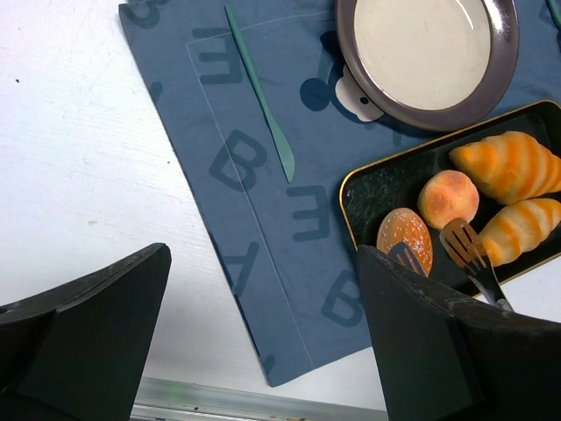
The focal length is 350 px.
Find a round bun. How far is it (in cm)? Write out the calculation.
Position in the image: (448, 198)
Opposite edges: (418, 207), (476, 190)
Size in the image = sqrt((476 - 418)**2 + (207 - 190)**2) = 60 px
Real size ~ 6.5 cm
Distance = focal length * real size / size in the image = 350 * 6.5 / 60 = 37.9 cm
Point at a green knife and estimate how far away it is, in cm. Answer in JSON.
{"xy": [263, 101], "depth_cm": 35.2}
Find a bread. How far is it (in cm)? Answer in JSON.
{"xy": [405, 239], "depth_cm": 34.4}
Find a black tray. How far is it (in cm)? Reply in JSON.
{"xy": [351, 189], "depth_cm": 37.0}
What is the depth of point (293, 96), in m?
0.359
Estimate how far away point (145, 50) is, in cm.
32.9
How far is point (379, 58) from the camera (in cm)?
37.3
